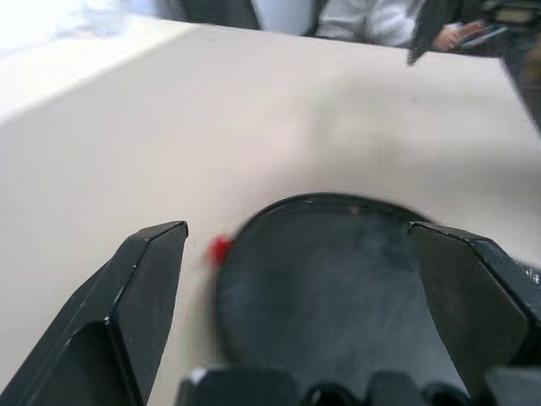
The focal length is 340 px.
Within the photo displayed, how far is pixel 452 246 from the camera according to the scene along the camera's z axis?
0.080 meters

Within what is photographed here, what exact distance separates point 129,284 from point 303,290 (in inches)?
6.13

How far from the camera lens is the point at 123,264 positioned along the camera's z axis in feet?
0.224

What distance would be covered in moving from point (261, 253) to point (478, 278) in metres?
0.164

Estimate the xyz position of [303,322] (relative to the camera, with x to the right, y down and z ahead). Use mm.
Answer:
(18, 66, 187)

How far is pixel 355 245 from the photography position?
9.22 inches

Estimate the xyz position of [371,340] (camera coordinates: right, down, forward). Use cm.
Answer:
(5.4, 7.3, 18.0)

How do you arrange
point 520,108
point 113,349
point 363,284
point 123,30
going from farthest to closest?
point 123,30 > point 520,108 > point 363,284 > point 113,349

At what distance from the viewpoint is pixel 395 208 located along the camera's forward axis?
0.262 m

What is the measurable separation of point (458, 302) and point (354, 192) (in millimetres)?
223

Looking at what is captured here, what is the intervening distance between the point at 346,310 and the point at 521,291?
0.455 feet

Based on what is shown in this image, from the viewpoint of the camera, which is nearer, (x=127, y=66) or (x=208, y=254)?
(x=208, y=254)

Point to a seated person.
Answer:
[374, 17]

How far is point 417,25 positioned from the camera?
0.792ft

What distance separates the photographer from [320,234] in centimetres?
24.2

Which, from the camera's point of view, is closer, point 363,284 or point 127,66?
point 363,284

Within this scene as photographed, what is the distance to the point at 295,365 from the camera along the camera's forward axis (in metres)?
0.171

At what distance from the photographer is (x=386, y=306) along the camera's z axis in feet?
0.640
